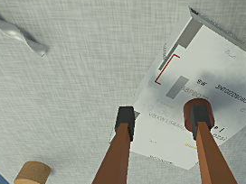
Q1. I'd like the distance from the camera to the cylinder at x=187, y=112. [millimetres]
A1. 175 mm

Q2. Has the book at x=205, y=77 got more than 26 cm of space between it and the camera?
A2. no

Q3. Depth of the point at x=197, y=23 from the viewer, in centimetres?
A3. 13.9 cm

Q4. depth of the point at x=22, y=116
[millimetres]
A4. 281 mm

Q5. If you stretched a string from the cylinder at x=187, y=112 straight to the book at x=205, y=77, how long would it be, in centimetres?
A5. 3.5 cm

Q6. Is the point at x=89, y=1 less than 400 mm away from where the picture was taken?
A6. yes

